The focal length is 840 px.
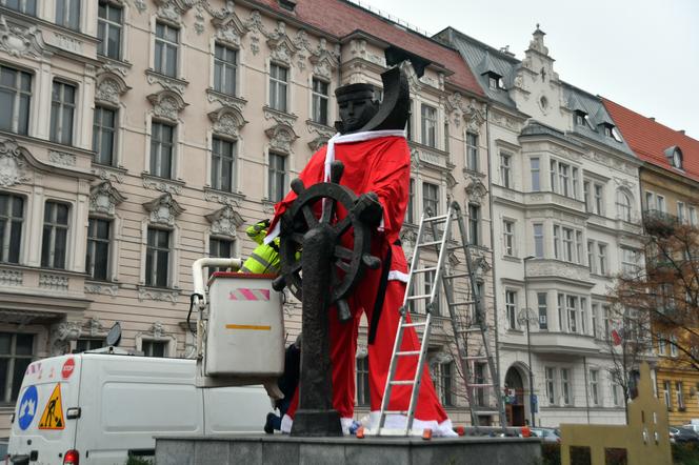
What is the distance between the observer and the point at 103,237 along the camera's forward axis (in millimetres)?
22766

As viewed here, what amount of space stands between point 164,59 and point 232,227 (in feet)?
17.8

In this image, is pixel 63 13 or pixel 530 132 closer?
pixel 63 13

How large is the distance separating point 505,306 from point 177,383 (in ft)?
81.9

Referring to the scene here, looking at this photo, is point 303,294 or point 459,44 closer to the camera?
point 303,294

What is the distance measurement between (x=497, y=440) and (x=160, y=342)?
57.7ft

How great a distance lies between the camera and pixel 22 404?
11633mm

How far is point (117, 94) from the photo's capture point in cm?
2355

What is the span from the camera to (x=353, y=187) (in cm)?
874

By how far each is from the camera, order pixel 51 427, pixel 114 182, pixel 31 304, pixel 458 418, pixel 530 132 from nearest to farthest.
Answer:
pixel 51 427 → pixel 31 304 → pixel 114 182 → pixel 458 418 → pixel 530 132

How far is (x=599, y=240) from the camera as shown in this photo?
41156 millimetres

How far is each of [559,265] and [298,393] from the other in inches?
1173

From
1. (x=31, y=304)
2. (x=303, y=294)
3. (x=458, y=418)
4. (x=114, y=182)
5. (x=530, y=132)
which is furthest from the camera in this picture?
(x=530, y=132)

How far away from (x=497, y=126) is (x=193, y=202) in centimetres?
1688

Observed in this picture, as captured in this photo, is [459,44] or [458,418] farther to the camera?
[459,44]

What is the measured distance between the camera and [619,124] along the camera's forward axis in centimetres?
4688

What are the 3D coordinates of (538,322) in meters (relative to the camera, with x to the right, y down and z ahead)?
(8.00, 3.81, 35.59)

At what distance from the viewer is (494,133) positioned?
3681 cm

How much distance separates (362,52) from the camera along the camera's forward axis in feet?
99.3

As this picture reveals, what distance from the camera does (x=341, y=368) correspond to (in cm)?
840

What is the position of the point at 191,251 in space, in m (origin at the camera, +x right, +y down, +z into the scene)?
(-4.62, 0.57, 24.52)

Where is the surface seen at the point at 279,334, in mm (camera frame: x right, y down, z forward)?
(-695, 1008, 8344)

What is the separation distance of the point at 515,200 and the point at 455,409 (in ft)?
34.2
